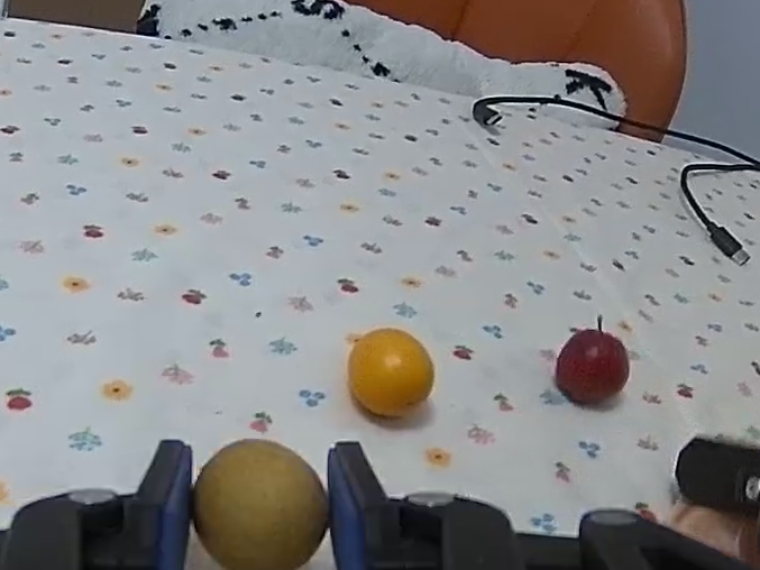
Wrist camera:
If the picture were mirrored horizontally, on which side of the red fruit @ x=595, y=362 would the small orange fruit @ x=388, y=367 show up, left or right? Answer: right
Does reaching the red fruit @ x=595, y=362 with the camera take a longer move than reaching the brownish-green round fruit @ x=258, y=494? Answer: yes
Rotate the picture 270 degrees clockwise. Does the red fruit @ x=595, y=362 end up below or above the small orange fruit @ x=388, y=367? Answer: above
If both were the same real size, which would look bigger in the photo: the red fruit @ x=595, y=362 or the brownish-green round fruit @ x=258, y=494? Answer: the brownish-green round fruit
